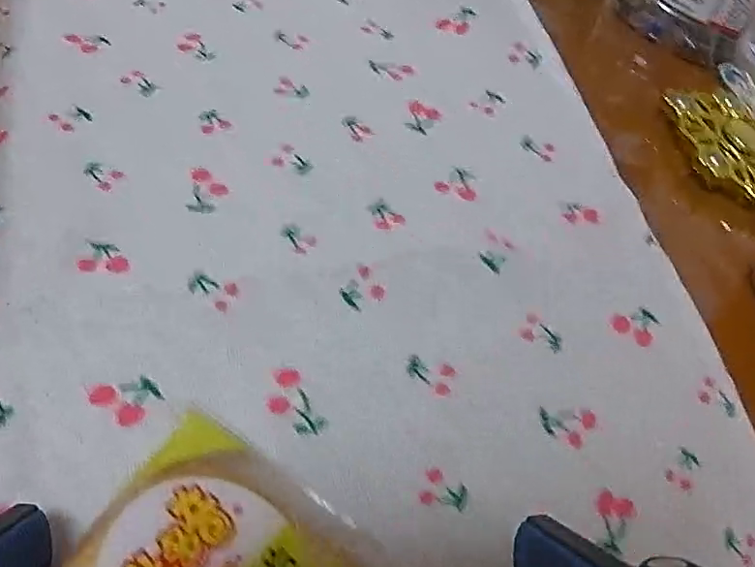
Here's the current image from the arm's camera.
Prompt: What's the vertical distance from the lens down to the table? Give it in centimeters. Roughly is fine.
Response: ~16 cm.

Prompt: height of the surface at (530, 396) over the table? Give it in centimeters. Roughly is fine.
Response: ~0 cm.

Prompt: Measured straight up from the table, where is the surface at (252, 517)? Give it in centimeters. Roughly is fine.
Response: ~2 cm.

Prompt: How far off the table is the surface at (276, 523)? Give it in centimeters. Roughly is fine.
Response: ~2 cm.

